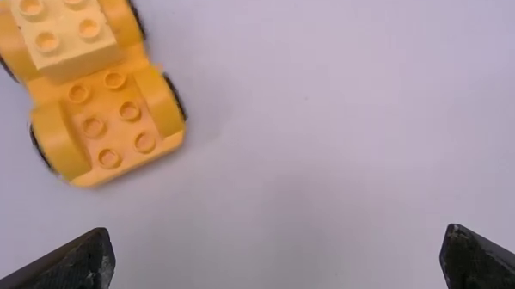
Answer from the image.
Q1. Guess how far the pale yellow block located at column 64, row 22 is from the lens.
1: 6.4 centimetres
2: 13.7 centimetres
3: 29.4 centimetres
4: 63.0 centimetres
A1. 2

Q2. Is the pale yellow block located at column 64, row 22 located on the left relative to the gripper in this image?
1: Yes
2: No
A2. 1

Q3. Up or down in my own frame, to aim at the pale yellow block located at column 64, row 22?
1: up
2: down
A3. 1

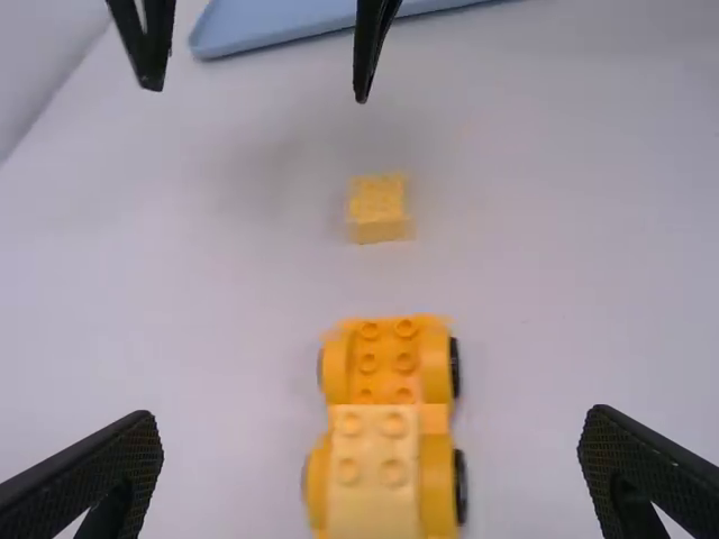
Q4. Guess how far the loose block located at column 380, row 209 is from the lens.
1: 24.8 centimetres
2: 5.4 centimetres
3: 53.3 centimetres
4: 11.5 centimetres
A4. 1

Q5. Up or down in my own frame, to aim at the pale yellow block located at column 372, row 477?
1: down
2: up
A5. 1

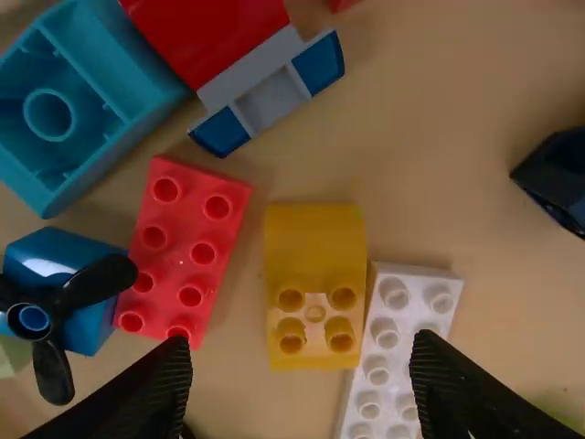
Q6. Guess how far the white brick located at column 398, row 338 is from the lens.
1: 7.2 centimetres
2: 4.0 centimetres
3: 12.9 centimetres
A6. 3

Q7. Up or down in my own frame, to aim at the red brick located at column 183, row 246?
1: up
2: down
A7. 1

